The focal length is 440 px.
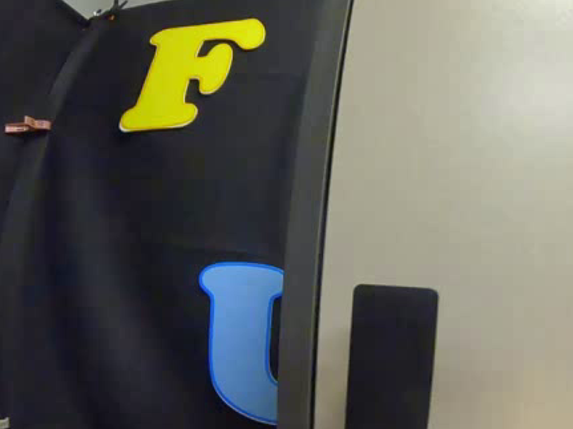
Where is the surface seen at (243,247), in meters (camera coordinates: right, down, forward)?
(-0.067, 0.057, 0.658)

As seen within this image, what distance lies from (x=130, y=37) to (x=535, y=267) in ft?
3.24

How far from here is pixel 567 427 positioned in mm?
124

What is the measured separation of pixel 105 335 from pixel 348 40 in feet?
2.19

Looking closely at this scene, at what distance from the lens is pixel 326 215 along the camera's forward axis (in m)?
0.19

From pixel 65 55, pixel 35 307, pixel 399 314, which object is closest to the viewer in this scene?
pixel 399 314

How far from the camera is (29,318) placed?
70.7 centimetres

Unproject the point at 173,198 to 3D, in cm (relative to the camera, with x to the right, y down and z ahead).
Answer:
(-19.4, -3.5, 71.1)

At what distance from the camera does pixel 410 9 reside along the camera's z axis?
0.666 ft

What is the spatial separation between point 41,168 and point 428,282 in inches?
34.16

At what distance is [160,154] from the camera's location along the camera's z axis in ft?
2.43

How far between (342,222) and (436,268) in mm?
47

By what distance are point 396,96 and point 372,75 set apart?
20mm

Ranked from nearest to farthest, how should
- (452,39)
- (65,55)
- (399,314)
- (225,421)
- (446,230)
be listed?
(399,314)
(446,230)
(452,39)
(225,421)
(65,55)

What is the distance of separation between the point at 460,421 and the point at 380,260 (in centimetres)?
8.4

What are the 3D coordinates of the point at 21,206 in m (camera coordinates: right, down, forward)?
(-0.554, -0.046, 0.762)

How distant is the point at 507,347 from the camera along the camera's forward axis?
0.14 meters

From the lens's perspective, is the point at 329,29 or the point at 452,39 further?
the point at 329,29

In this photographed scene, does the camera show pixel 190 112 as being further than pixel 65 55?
No

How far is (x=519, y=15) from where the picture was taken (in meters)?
0.18

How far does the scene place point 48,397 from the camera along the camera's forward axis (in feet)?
2.16

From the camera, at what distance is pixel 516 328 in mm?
144
